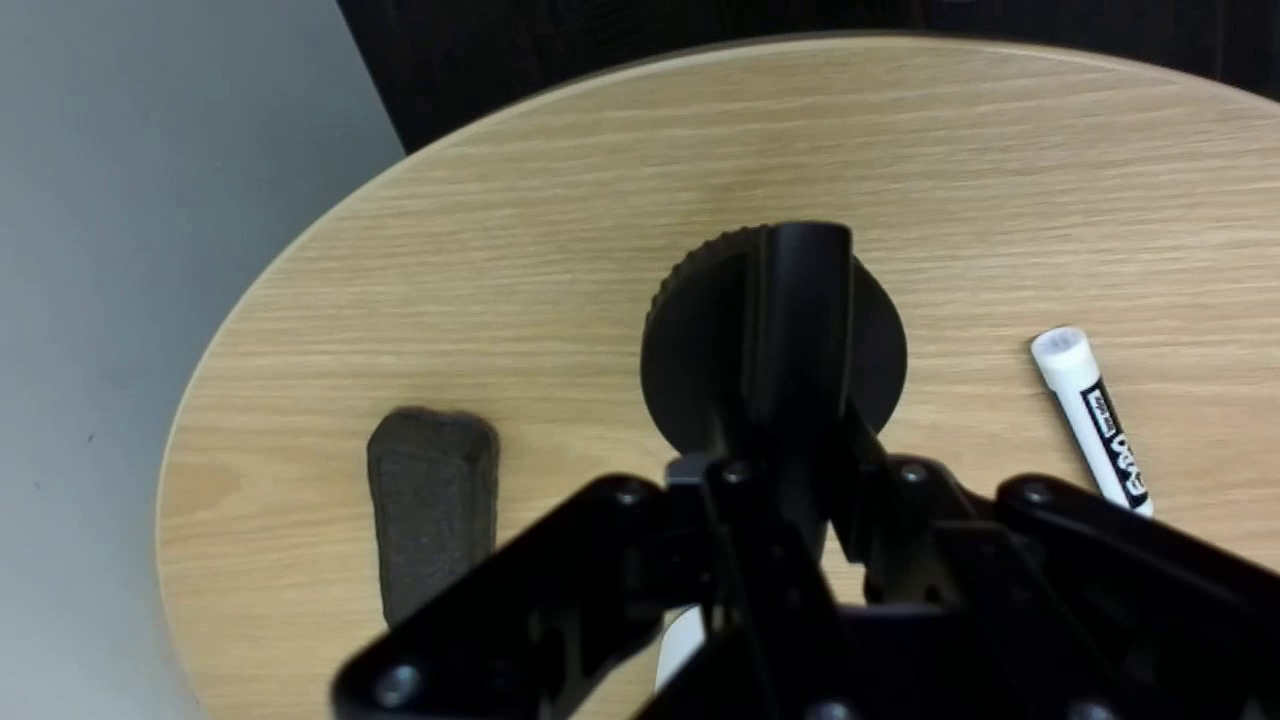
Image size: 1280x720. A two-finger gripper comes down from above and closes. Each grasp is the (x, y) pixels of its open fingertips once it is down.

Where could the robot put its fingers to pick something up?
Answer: [[1040, 438], [1144, 400]]

